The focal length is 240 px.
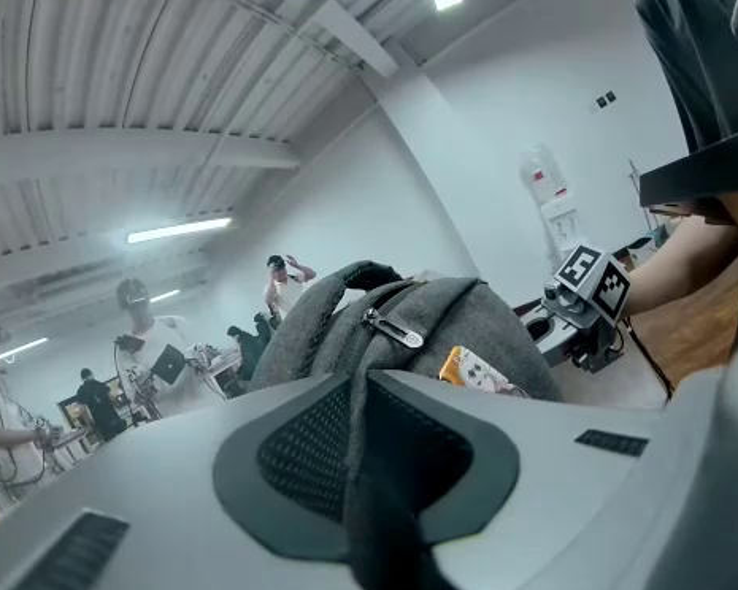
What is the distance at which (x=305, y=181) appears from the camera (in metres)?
2.875

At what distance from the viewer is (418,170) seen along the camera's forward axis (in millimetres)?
2334

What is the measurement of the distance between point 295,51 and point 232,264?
362.9 cm

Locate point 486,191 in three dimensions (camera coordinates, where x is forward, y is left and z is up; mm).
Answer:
(1966, -1105, 927)

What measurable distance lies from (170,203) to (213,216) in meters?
0.914

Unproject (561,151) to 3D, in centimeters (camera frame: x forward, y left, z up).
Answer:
(164.6, -182.7, 124.7)

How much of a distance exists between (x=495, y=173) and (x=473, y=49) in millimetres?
1324

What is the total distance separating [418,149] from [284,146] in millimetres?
1713

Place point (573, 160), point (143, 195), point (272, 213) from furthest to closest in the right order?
1. point (272, 213)
2. point (143, 195)
3. point (573, 160)

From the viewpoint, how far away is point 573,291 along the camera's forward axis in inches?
9.93

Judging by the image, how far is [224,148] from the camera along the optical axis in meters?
1.846

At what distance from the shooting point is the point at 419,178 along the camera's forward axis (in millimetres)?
2362

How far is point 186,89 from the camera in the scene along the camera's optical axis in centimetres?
113.3

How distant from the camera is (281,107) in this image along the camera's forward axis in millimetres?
1968

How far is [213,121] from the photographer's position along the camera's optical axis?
5.317 feet

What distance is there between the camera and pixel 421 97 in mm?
1806

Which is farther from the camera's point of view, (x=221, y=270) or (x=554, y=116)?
(x=221, y=270)

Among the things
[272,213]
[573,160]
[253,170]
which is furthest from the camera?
[272,213]

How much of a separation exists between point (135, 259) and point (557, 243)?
5.718 meters

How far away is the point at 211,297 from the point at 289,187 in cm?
328.7

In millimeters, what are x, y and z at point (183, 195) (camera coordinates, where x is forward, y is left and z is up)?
(2397, 2373, 1172)

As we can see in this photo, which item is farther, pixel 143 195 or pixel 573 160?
pixel 143 195

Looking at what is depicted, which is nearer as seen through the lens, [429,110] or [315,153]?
[429,110]
